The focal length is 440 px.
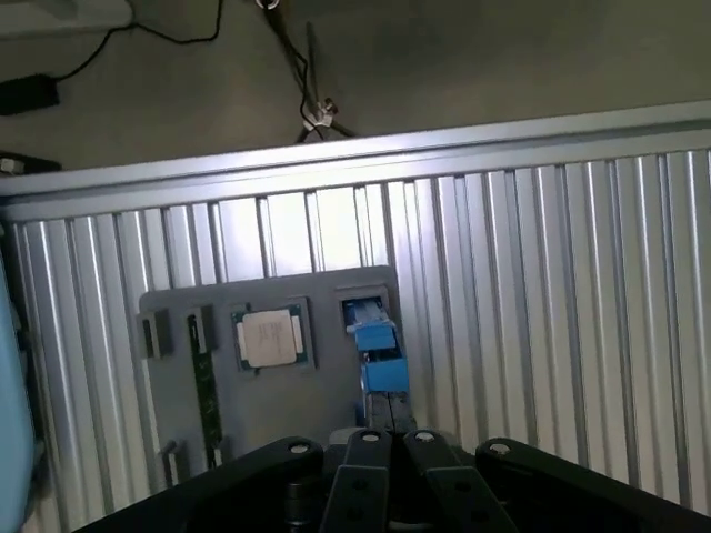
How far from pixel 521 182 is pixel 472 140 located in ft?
0.168

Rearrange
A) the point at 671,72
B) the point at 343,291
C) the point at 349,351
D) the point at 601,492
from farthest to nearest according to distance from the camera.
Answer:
the point at 671,72
the point at 349,351
the point at 343,291
the point at 601,492

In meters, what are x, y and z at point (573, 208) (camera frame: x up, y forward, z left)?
(0.050, 0.344, -0.173)

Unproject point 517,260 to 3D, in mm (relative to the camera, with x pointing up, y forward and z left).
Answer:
(9, 349, -130)

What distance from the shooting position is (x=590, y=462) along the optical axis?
352 millimetres

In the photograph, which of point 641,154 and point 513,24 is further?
point 513,24

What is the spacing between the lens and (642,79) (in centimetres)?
110.0

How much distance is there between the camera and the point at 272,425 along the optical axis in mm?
353

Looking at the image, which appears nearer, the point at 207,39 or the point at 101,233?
the point at 101,233

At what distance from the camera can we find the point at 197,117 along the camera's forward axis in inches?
45.65

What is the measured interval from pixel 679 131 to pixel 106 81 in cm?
130.2

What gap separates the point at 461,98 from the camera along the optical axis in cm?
111.4

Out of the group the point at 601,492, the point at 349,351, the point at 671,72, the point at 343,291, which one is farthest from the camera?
the point at 671,72

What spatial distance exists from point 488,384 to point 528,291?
8.1cm

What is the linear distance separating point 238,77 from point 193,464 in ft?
3.466

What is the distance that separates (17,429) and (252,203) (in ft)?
0.793

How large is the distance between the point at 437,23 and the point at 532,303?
1014mm

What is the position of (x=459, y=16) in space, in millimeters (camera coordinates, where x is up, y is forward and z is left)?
(655, 1109, -267)

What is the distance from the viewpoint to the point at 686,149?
1.117ft

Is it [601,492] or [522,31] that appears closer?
[601,492]

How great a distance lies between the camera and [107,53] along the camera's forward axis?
1160 mm

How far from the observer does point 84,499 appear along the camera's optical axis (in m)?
0.361

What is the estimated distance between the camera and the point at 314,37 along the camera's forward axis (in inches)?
44.32
